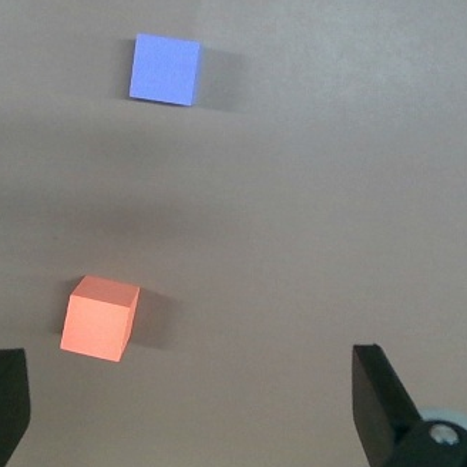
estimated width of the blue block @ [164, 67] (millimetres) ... 63
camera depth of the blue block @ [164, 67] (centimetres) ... 51.9
